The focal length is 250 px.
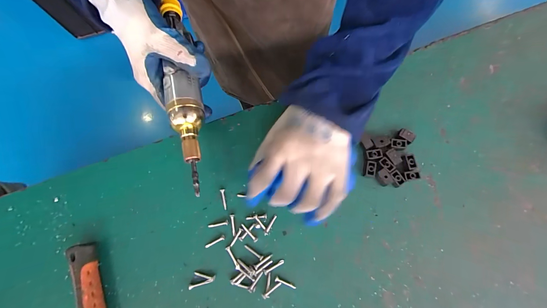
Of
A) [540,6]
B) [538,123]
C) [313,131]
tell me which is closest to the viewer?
[313,131]

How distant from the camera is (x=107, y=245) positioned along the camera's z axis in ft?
0.936

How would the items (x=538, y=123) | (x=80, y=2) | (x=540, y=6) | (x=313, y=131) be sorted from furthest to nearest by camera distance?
(x=540, y=6) → (x=538, y=123) → (x=80, y=2) → (x=313, y=131)

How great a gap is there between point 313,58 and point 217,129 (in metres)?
0.146

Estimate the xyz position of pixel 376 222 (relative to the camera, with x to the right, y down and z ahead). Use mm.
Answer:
(119, 79, 286)

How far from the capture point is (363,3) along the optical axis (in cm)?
23.8

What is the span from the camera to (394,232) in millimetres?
282

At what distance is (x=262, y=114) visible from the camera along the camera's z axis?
12.64 inches

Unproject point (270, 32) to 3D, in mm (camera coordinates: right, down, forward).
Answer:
(-7, -257, 521)

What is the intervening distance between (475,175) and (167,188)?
0.374m

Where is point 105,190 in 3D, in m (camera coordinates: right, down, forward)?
(-0.207, 0.045, 0.303)

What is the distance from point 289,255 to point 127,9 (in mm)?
313

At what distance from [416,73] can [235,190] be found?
28.7 cm

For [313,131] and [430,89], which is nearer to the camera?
[313,131]

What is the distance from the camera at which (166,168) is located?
0.310 meters

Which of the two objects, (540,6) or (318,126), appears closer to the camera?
(318,126)

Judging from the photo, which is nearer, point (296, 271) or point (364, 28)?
point (364, 28)

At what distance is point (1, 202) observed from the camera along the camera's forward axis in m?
0.302

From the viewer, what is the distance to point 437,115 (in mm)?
313

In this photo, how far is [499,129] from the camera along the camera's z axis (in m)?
0.306

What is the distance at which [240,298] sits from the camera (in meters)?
0.270

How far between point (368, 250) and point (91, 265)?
0.305 meters

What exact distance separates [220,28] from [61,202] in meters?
0.423
